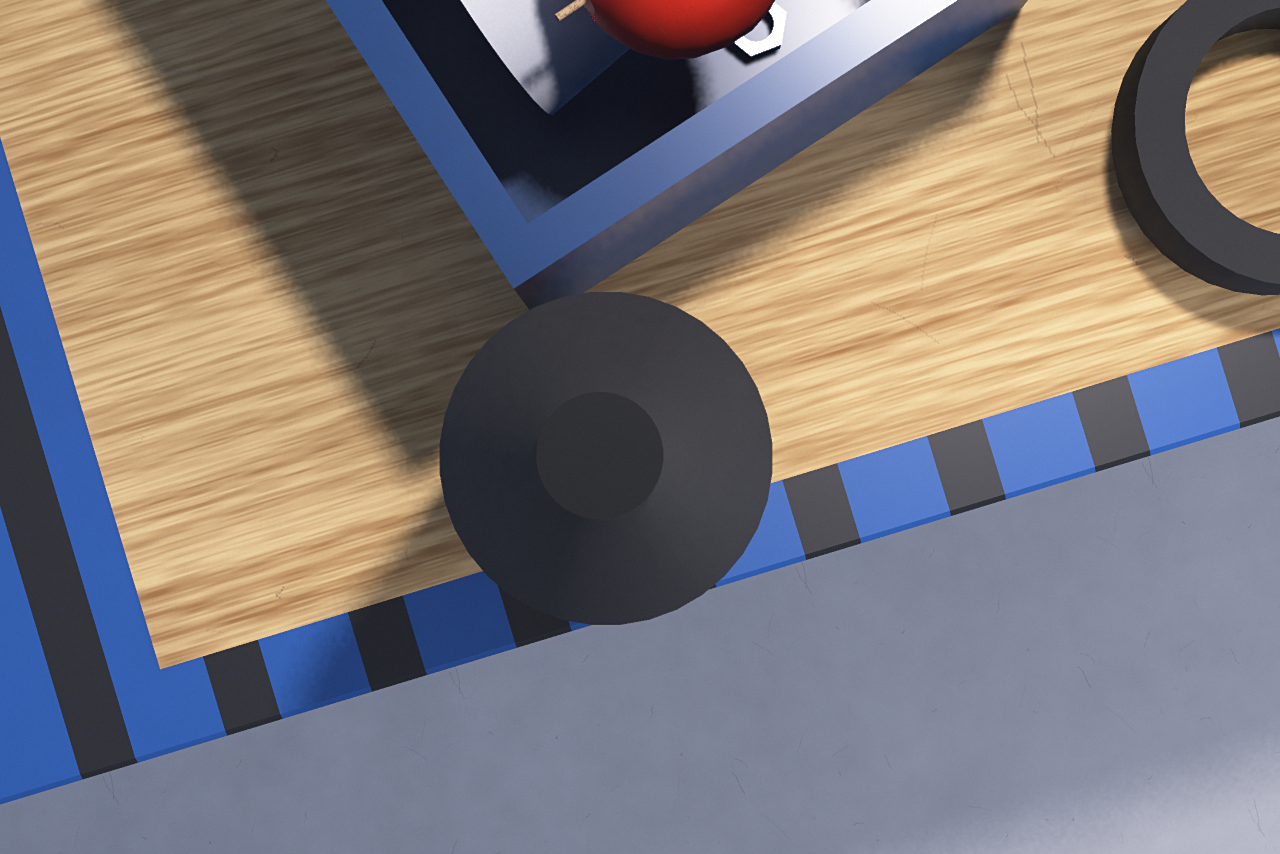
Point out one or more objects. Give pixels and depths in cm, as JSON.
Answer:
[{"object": "bottle", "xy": [606, 458], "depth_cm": 66.4}]

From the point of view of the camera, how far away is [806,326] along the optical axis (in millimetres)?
975

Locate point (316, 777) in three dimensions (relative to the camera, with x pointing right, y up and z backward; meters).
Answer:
(-0.208, -0.226, -1.818)

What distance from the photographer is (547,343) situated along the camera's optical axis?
2.368ft

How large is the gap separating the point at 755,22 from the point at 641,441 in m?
0.22

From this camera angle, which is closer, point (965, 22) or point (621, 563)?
point (621, 563)

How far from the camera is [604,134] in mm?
974

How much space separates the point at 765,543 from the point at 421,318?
14.2 cm

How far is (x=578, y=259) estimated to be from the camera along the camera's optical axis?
845mm

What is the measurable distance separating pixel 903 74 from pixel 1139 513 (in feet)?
3.05

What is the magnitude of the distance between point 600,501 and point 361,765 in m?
1.18

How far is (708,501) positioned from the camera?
2.341 ft

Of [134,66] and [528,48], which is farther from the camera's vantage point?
[134,66]

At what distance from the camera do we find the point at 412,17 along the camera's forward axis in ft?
3.20

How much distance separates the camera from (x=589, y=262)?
87.7 cm

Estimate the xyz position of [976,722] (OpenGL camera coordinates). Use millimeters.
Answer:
(217, -190, -1816)

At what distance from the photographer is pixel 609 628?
181.8 cm

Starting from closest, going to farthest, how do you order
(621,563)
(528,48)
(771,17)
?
(621,563) < (528,48) < (771,17)
